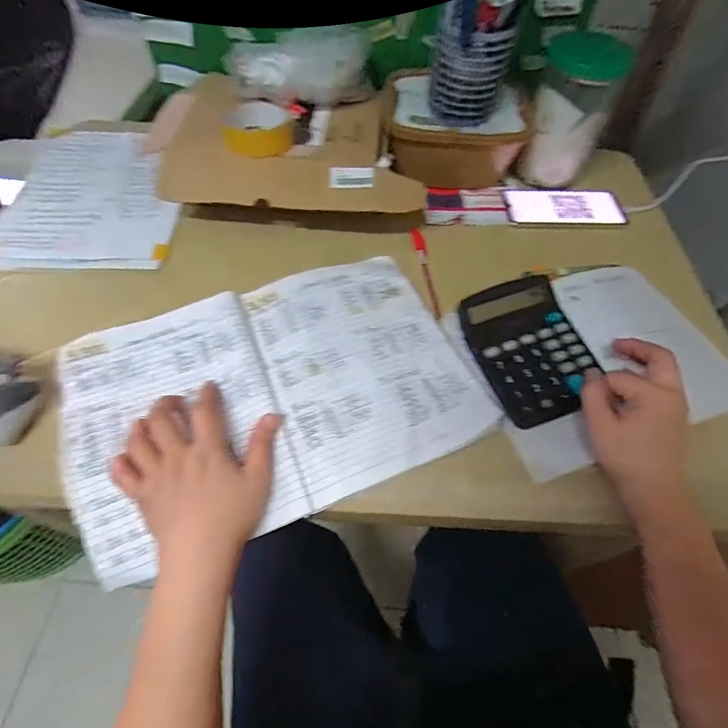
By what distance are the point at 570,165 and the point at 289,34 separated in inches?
16.16

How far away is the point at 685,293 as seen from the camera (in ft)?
1.79

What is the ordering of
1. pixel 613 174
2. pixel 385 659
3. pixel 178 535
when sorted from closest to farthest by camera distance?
pixel 178 535, pixel 385 659, pixel 613 174

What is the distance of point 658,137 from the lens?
1238 millimetres

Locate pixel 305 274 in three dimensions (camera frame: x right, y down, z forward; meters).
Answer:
(-0.065, -0.101, 0.491)

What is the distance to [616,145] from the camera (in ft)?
4.66

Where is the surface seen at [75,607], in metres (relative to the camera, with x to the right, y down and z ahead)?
(-0.585, 0.494, 0.885)

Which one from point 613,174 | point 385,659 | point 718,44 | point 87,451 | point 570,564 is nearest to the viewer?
point 87,451

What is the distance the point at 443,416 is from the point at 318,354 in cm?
13.6

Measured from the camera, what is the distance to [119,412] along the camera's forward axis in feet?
1.33

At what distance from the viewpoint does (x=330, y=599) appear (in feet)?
1.67

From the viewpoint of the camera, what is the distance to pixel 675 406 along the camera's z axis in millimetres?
361

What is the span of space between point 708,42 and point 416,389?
52.21 inches

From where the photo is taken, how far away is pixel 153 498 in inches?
13.74

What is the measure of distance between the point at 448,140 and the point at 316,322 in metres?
0.31

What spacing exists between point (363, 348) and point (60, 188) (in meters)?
0.47

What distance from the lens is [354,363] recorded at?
432 millimetres

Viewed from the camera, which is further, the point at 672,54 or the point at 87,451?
the point at 672,54

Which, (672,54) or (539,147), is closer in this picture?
(539,147)

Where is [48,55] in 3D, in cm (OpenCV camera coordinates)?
(-77.2, -75.5, 106.6)

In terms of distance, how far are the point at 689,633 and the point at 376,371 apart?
0.32 meters

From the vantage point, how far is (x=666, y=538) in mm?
351

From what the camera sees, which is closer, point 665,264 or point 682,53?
point 665,264
